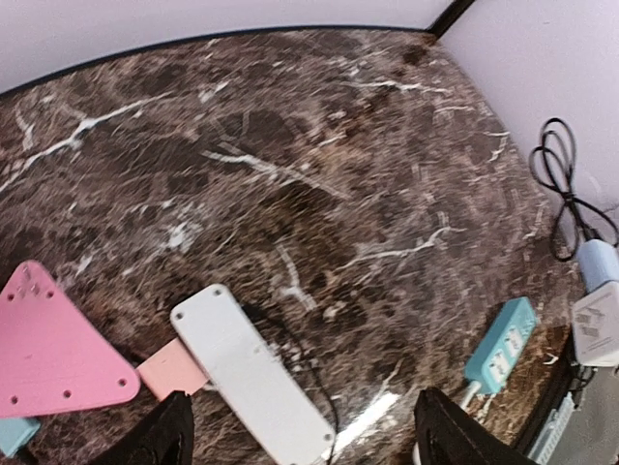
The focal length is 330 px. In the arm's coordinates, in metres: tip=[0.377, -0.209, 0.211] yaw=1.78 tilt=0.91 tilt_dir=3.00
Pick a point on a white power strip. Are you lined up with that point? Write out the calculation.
White power strip: pixel (251, 373)
Spot straight below the gripper: (223, 387)
Error right in the image: about 0.022 m
Error up in the image: about 0.012 m
Image right, in the arm's axes = (cos(yaw), sin(yaw)) = (cos(1.78), sin(1.78)) = (-0.208, 0.978)
Image up, in the arm's axes = (-sin(yaw), cos(yaw)) = (-0.978, -0.208)
Move = error right * image right + error up * image up = 0.022 * (-0.208, 0.978) + 0.012 * (-0.978, -0.208) = (-0.016, 0.019) m
New position = tip + move = (0.377, -0.209) + (-0.016, 0.019) = (0.361, -0.190) m
Length of the move = sqrt((-0.016)^2 + 0.019^2) = 0.025 m
Lined up (within 0.02 m)? 0.025 >= 0.02, so no
